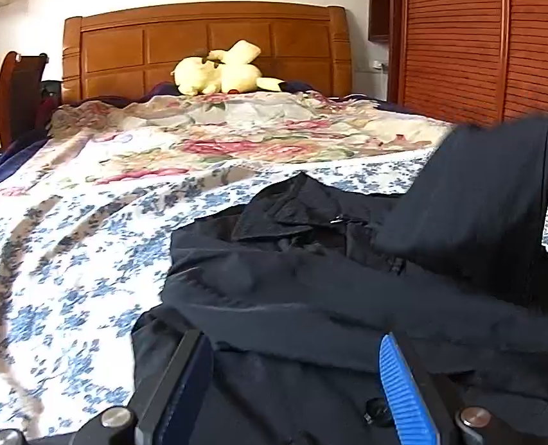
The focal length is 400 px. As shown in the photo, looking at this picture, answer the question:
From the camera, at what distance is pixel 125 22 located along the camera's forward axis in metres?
1.652

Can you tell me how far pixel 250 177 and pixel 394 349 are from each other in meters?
0.676

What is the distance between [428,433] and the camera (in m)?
0.069

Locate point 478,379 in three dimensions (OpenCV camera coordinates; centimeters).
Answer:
(14.6, 11.2, 23.9)

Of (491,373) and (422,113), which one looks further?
(422,113)

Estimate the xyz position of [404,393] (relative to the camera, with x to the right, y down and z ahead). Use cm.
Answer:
(3.2, 4.3, 8.8)

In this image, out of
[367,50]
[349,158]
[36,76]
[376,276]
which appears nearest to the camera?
[376,276]

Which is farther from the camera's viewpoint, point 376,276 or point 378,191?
point 378,191

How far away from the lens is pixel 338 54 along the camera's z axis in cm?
194.3

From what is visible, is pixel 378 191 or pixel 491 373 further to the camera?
pixel 378 191

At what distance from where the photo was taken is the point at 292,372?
0.267 metres

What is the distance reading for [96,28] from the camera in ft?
5.319

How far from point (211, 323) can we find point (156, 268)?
171 millimetres

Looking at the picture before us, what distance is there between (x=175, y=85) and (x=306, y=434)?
5.421 feet

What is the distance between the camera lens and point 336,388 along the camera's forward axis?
25.2cm

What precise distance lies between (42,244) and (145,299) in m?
0.232

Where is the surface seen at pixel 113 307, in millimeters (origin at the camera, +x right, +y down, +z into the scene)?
(-163, 85, 370)

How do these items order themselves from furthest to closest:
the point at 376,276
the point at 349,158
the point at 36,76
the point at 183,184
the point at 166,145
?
the point at 36,76 → the point at 166,145 → the point at 349,158 → the point at 183,184 → the point at 376,276

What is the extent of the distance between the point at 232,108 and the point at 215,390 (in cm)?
139.8

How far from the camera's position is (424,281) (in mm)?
388

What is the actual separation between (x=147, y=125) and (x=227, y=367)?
48.00 inches

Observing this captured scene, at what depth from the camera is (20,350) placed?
0.985 feet

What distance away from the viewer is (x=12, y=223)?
52.6 centimetres
